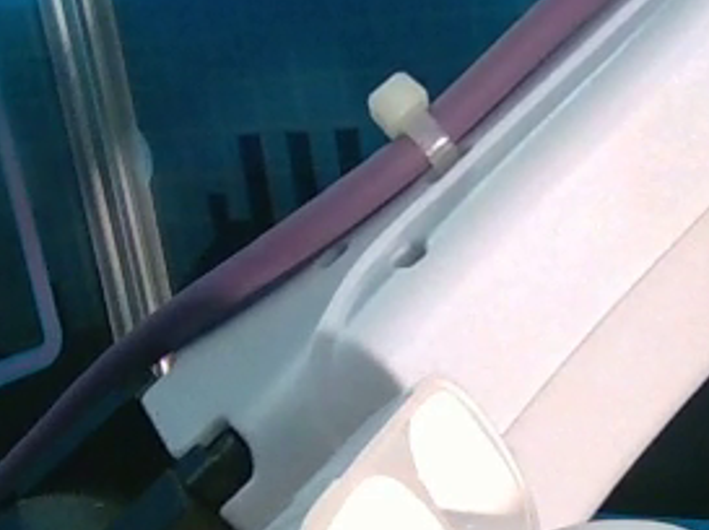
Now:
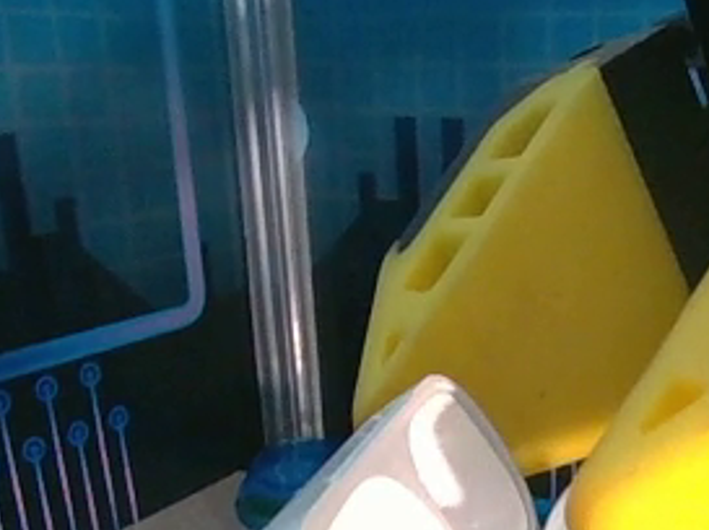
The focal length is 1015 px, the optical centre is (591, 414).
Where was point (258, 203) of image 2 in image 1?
[107, 234]
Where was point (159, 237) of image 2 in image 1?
[4, 280]
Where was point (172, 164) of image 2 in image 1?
[9, 203]
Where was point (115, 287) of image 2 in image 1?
out of view
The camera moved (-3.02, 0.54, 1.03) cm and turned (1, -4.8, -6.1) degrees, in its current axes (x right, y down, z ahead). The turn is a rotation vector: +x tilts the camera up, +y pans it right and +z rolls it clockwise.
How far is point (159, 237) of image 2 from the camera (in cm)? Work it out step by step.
In image 1: (4, 280)
Lens distortion: too large to triangulate
Depth ≈ 77.2 cm
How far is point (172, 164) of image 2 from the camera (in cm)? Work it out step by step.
In image 1: (9, 203)
Lens distortion: too large to triangulate
Depth ≈ 77.3 cm
